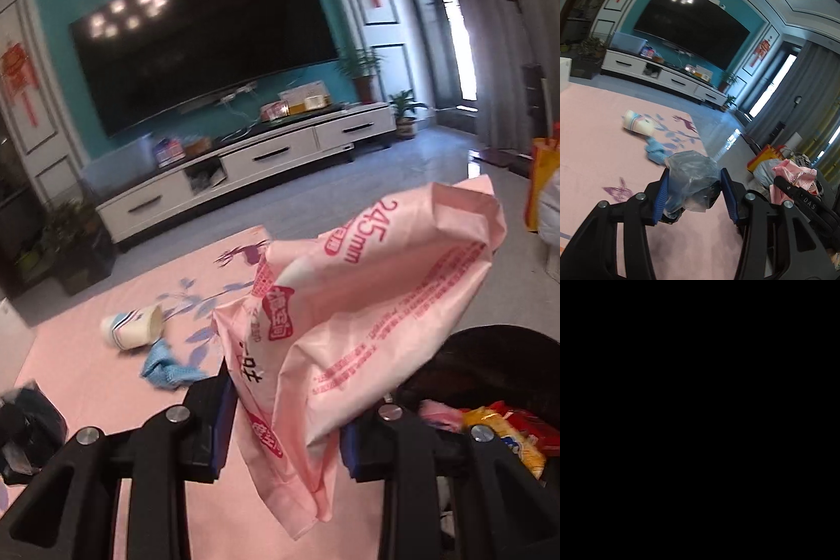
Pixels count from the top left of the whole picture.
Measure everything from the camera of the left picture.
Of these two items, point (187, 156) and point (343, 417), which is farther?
point (187, 156)

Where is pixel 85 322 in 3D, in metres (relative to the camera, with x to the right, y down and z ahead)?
(-0.388, 0.087, 0.530)

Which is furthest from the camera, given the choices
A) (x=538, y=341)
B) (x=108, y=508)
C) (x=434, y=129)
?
(x=434, y=129)

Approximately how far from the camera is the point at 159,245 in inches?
73.70

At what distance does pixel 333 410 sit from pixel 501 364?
0.304 metres

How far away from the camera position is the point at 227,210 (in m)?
1.961

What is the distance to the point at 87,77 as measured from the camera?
1.488m

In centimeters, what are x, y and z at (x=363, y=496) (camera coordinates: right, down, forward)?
(6.6, 17.3, 19.9)

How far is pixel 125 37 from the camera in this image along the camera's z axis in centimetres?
142.5

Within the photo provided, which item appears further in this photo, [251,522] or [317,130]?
[317,130]

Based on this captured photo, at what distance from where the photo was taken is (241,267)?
1.691 ft

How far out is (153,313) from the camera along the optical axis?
429mm

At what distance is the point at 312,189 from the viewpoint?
6.027ft

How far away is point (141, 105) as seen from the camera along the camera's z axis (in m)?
1.729

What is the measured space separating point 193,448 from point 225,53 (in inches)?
90.51

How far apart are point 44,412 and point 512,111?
249.8 cm

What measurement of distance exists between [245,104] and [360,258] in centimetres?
227.2
